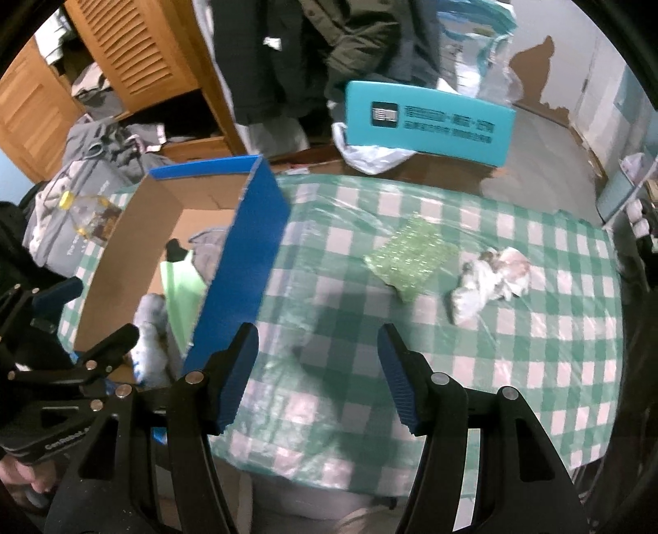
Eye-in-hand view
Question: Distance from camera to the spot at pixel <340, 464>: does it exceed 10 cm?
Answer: yep

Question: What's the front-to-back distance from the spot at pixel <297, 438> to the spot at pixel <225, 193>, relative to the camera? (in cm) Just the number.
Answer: 10.9

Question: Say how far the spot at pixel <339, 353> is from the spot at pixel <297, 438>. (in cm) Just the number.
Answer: 11.0

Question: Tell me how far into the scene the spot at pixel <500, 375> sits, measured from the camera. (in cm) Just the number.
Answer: 23.1

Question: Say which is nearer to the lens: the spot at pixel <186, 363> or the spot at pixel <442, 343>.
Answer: spot at pixel <186, 363>

